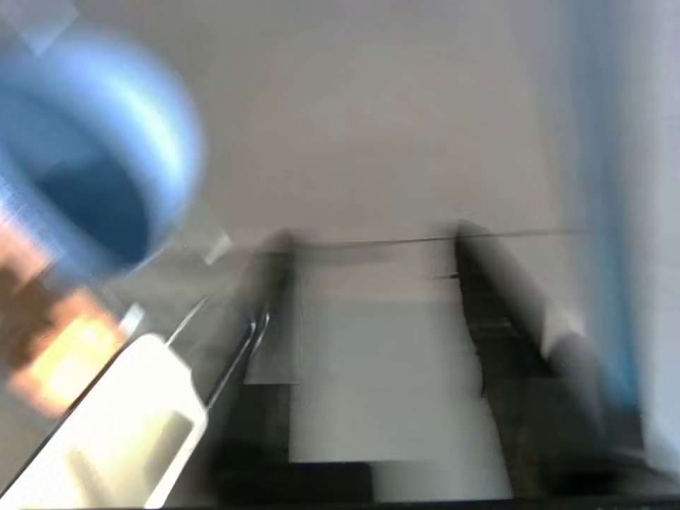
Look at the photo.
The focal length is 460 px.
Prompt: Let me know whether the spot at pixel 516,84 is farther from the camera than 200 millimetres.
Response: yes

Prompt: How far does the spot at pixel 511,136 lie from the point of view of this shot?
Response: Its depth is about 291 millimetres.

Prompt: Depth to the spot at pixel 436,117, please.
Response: Roughly 302 millimetres from the viewpoint.

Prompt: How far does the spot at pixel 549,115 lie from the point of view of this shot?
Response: The spot at pixel 549,115 sits about 273 millimetres away.

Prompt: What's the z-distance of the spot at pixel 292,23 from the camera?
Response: Around 285 millimetres.

